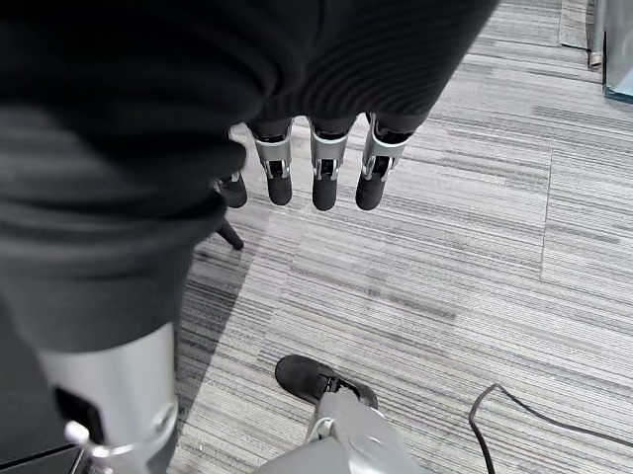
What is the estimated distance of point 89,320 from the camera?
6.2 cm

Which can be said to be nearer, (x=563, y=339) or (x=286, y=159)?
(x=286, y=159)

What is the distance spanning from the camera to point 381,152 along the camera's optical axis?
0.447 feet

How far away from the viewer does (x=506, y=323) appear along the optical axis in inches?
22.47

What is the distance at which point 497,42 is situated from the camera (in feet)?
2.606

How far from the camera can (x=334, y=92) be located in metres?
0.082

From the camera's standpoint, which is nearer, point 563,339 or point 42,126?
point 42,126

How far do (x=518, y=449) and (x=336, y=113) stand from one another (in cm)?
63.9

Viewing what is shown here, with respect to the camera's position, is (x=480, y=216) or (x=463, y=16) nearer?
(x=463, y=16)

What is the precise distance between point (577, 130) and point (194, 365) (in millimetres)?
951

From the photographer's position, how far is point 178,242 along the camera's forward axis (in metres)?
0.066

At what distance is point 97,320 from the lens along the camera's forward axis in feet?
0.205

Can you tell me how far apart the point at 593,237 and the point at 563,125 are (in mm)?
268

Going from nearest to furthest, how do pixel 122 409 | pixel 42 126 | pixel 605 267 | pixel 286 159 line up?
pixel 42 126, pixel 122 409, pixel 286 159, pixel 605 267

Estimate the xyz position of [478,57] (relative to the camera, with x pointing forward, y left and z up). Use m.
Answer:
(0.786, -0.440, 0.482)

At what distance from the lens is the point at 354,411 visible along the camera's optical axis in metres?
0.321

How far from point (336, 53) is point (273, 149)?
85 mm

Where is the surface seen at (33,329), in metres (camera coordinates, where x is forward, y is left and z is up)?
(0.061, 0.051, -0.015)

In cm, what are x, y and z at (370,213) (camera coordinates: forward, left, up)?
(67.9, -15.1, 8.3)

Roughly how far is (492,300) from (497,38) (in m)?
0.683

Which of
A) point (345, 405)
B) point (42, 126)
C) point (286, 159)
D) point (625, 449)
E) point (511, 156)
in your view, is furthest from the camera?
point (511, 156)

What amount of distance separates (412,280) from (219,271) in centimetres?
40.1

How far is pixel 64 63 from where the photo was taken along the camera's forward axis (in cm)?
4.2
